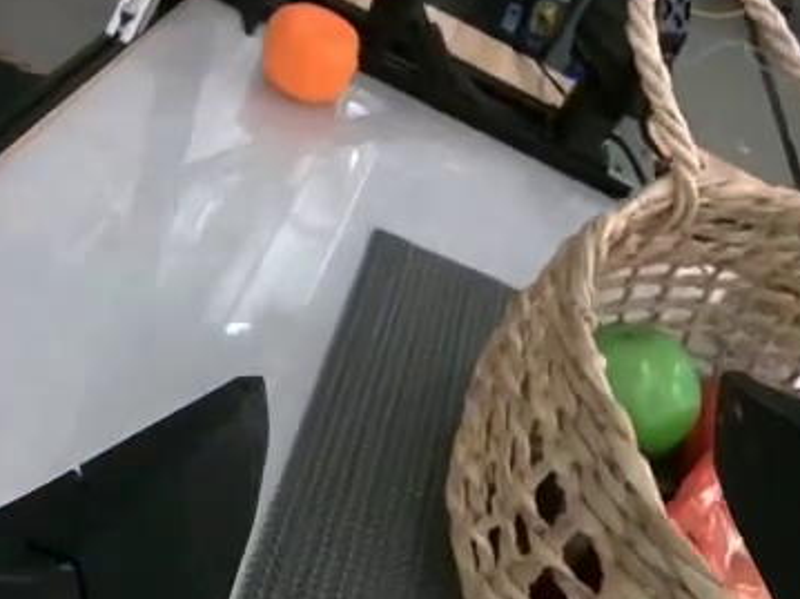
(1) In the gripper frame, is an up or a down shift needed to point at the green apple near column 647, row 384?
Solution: down
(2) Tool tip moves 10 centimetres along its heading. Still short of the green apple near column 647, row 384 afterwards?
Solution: yep
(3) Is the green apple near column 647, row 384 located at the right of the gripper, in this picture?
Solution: yep
